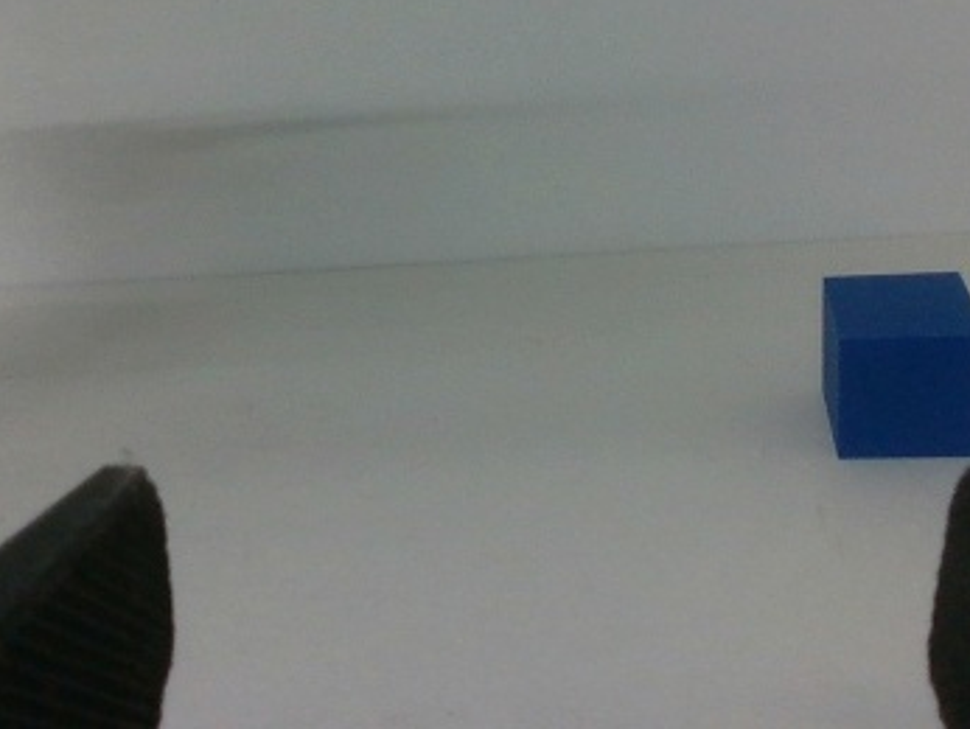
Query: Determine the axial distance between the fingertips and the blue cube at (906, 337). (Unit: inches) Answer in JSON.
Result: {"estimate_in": 12}
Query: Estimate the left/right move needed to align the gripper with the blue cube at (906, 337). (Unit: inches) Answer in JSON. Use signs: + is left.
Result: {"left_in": -5}
